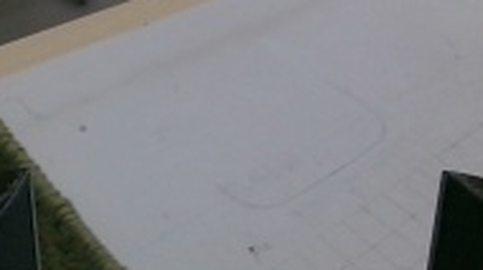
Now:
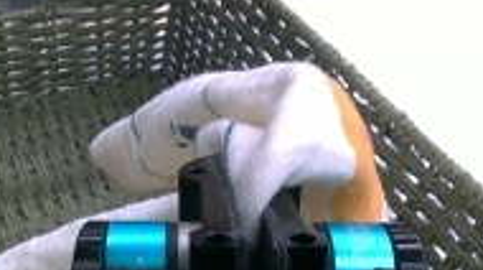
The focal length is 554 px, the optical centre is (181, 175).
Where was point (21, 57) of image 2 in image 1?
out of view
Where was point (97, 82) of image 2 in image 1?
out of view
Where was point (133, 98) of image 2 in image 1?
out of view
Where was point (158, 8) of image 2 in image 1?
out of view
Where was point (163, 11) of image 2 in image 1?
out of view
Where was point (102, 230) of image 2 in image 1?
on the gripper
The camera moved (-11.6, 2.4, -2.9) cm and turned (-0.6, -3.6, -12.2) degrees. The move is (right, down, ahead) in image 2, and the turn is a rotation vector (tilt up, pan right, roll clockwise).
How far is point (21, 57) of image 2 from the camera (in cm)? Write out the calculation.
In image 1: out of view, so can't triangulate
Depth by eye ≈ 34.1 cm
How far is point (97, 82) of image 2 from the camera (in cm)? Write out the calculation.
In image 1: out of view, so can't triangulate
Depth by eye ≈ 38.2 cm
